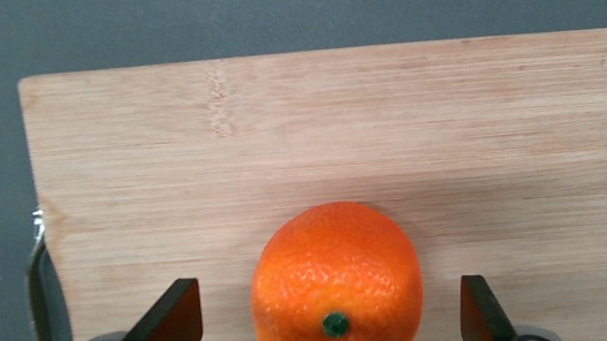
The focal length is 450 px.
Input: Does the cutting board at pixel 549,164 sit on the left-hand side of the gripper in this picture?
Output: no
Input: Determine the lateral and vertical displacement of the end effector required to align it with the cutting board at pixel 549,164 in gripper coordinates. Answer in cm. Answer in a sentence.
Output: To center the cutting board at pixel 549,164 on the tool axis, the gripper moves 9.5 centimeters to the right and 4.7 centimeters up.
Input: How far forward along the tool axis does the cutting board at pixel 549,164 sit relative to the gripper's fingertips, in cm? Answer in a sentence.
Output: The approach depth from the fingertips to the cutting board at pixel 549,164 is about 3.9 centimeters.
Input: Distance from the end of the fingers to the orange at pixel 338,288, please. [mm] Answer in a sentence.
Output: The orange at pixel 338,288 lies roughly 14 millimeters from the fingertips.
